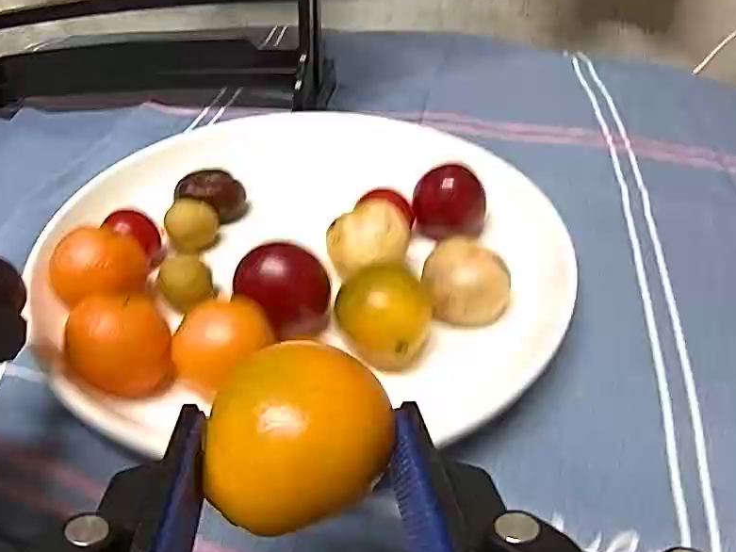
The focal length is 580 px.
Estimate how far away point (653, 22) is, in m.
0.81
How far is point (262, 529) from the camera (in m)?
0.10
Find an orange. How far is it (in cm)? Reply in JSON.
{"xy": [298, 434], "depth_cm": 10.3}
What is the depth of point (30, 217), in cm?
33.5
